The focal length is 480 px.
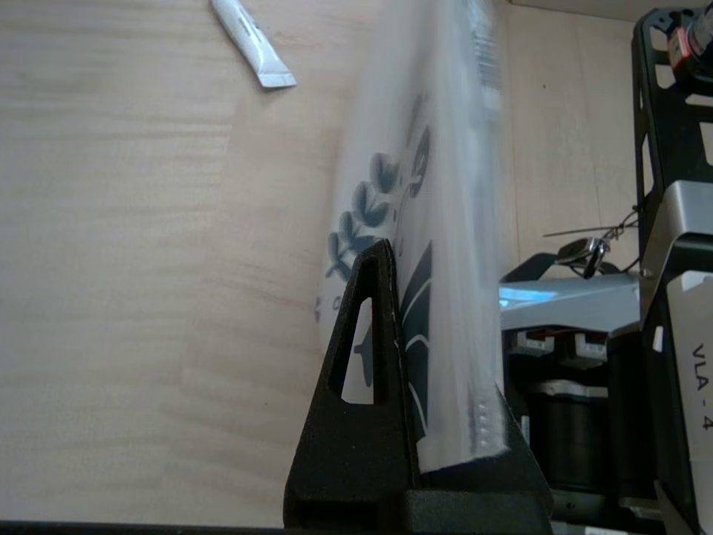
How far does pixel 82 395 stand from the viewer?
174 millimetres

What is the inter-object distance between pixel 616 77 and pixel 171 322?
61.02 inches

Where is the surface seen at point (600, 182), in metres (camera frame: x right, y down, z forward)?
(0.618, -0.215, 1.225)

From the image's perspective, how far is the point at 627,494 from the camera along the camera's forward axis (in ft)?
1.46

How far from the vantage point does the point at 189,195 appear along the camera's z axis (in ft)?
0.69

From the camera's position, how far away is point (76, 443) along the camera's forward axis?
0.17 m

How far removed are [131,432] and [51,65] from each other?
18.1cm

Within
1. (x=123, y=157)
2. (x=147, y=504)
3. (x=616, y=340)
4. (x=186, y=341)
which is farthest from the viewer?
(x=616, y=340)

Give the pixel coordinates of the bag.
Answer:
(446, 222)

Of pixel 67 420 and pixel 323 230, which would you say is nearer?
pixel 67 420

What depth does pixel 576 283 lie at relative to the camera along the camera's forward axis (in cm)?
79.5

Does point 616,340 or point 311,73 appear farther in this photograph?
point 616,340

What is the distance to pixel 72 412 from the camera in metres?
0.17

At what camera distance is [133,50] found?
23.8 centimetres

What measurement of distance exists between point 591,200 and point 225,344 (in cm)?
121.0

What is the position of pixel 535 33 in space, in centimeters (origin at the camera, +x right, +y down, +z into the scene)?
(51.9, -67.8, 140.0)

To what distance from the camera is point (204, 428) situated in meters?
0.17

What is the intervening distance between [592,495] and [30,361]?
30.87 inches
